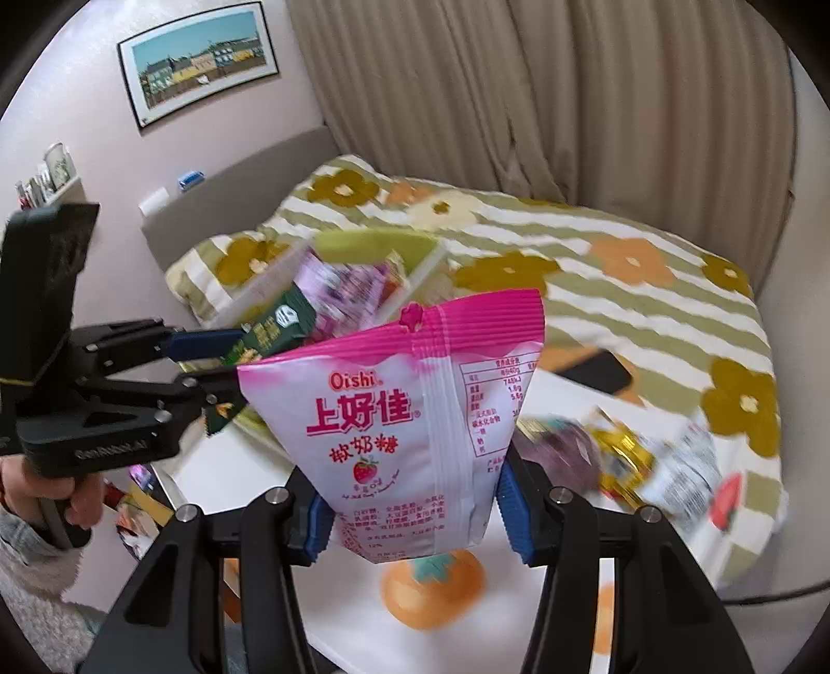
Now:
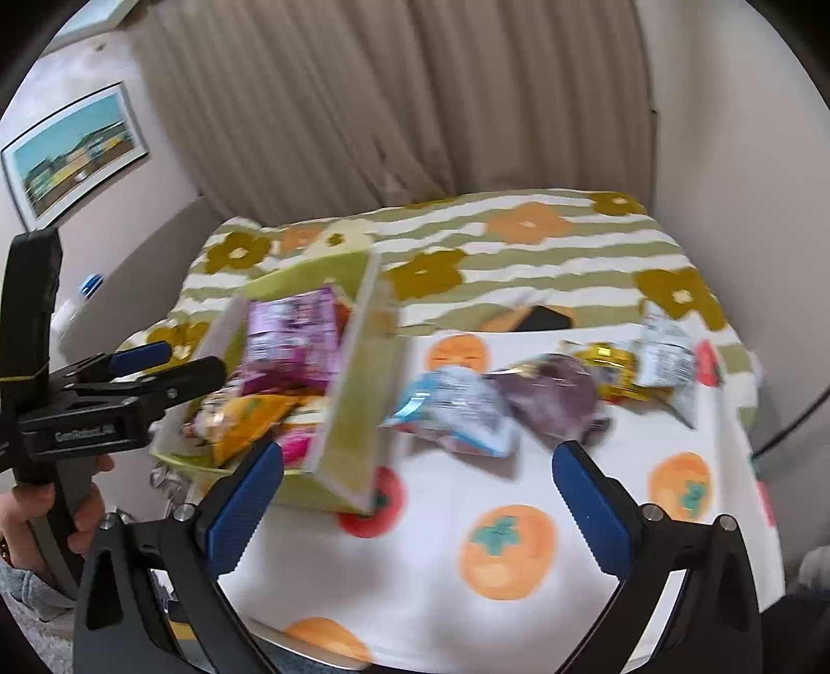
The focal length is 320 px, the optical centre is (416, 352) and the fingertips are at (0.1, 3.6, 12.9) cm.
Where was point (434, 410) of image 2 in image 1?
[431, 437]
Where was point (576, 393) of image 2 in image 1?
[567, 477]
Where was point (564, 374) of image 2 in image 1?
[568, 452]
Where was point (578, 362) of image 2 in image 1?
[590, 445]
